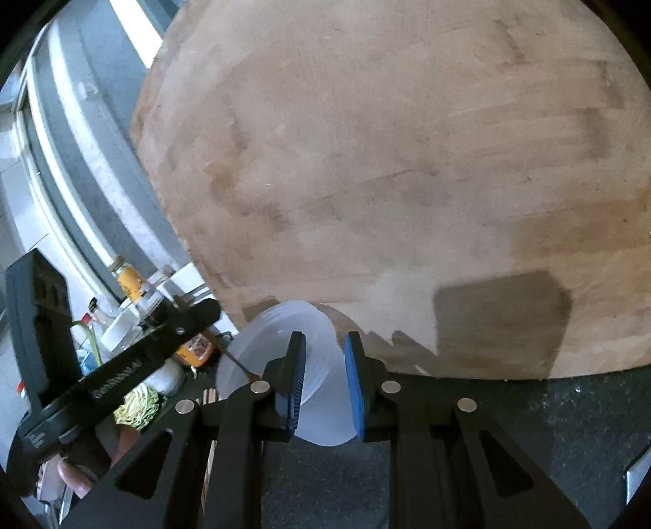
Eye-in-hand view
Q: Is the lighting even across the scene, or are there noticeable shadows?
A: The lighting is uneven, with clear dark shadows falling across the wooden surface.
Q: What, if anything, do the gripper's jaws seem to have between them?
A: A translucent whitish plastic item is at the jaws, though it isn't clear whether they are actually gripping it.
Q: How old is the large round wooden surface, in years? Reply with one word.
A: Unknown
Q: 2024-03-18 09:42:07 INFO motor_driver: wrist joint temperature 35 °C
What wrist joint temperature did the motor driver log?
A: 35 °C
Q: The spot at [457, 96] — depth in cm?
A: It's roughly 7.2 cm from the lens.
